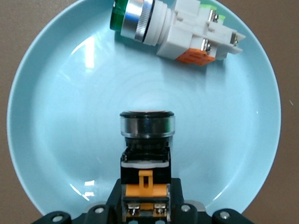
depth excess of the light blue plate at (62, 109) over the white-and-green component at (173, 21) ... 23 millimeters.
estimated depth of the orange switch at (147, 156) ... 138 millimeters.
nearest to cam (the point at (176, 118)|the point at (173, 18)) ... The point at (173, 18).
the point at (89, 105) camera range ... 159 millimeters.
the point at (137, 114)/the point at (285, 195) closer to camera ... The point at (137, 114).
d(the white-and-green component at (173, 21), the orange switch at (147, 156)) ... 82 millimeters.
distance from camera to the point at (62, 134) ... 157 millimeters.
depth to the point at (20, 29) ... 152 millimeters.
